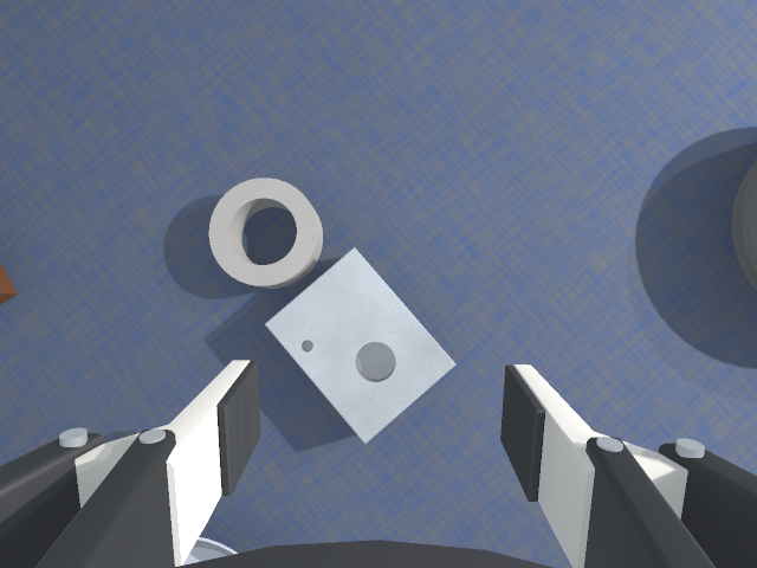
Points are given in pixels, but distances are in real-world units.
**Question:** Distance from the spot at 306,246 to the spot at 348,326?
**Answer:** 43 mm

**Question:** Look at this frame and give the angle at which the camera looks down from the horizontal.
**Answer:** 86 deg

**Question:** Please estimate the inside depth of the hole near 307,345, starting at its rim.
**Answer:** 7 mm

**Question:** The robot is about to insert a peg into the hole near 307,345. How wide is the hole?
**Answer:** 5 mm

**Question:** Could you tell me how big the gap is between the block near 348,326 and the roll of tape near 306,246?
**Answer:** 9 mm

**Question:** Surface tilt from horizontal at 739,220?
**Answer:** 72 deg

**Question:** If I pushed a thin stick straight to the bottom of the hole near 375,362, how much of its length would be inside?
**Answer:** 11 mm

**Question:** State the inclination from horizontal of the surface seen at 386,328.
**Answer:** 0 deg

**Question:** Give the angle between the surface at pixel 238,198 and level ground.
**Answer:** 1 deg

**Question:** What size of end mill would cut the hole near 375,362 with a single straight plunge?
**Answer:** 18 mm

